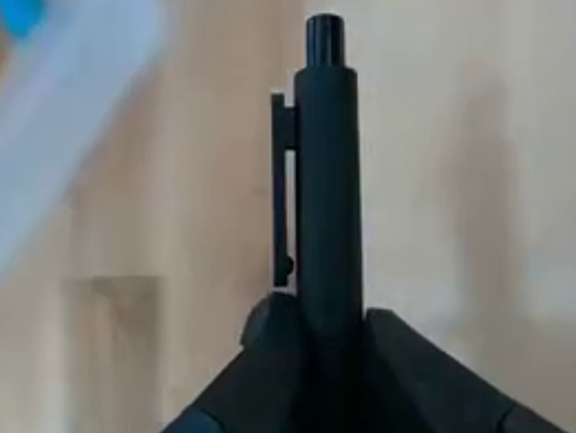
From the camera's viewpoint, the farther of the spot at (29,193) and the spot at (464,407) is the spot at (29,193).
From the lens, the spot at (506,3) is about 0.138m away.
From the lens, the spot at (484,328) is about 0.133m away.
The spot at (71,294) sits 0.198m from the camera.
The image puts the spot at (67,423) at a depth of 0.192m.
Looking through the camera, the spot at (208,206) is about 0.174m away.
